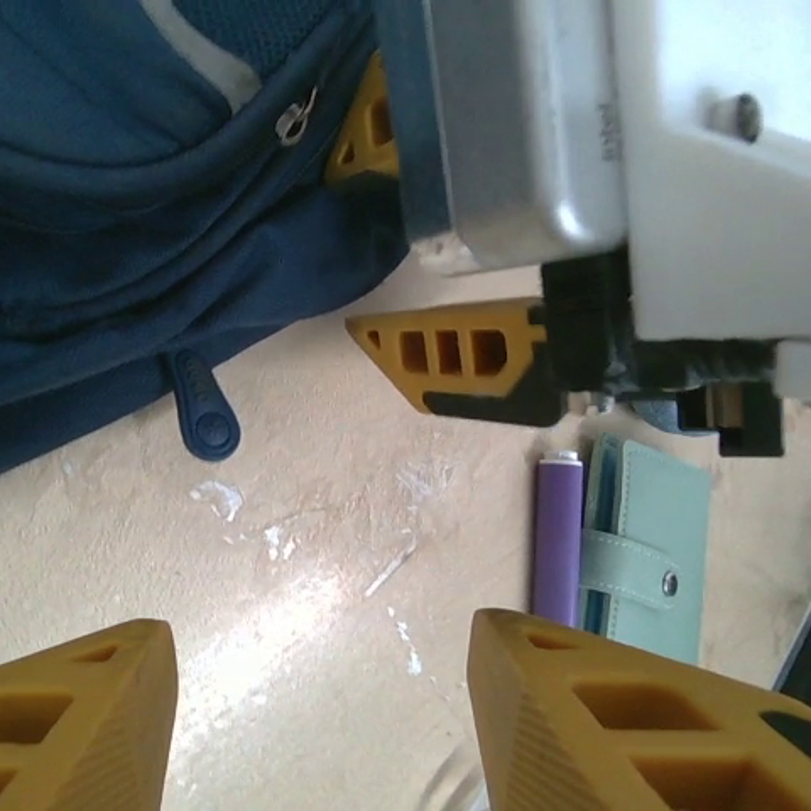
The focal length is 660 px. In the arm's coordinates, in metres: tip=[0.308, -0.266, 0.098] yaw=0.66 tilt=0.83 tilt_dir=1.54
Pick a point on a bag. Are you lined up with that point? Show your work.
Bag: at (53, 206)
Spot straight below the gripper: (125, 581)
Gap right in the image ≈ -0.032 m
Gap up in the image ≈ 0.069 m
Image right, in the arm's axes = (cos(yaw), sin(yaw)) = (cos(0.66), sin(0.66)) = (0.790, 0.613)
Image up, in the arm's axes = (-sin(yaw), cos(yaw)) = (-0.613, 0.790)
Move = gap right × image right + gap up × image up = -0.032 × (0.790, 0.613) + 0.069 × (-0.613, 0.790) = (-0.068, 0.035) m
Goal = tip + move = (0.308, -0.266) + (-0.068, 0.035) = (0.240, -0.231) m
Distance to move = √((-0.068)² + 0.035²) = 0.076 m
Lined up (within 0.02 m)? 0.076 ≥ 0.02, so no
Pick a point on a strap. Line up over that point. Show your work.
Strap: at (619, 566)
Spot straight below the gripper: (125, 581)
Gap right in the image ≈ 0.183 m
Gap up in the image ≈ -0.005 m (measured in the arm's xy plane; from this camera angle, the point appears above the landing spot)
Image right, in the arm's axes = (cos(yaw), sin(yaw)) = (cos(0.66), sin(0.66)) = (0.790, 0.613)
Image up, in the arm's axes = (-sin(yaw), cos(yaw)) = (-0.613, 0.790)
Move = gap right × image right + gap up × image up = 0.183 × (0.790, 0.613) + (-0.005) × (-0.613, 0.790) = (0.148, 0.108) m
Goal = tip + move = (0.308, -0.266) + (0.148, 0.108) = (0.456, -0.158) m
Distance to move = √(0.148² + 0.108²) = 0.183 m
Lined up to begin with (within 0.02 m)? 0.183 ≥ 0.02, so no
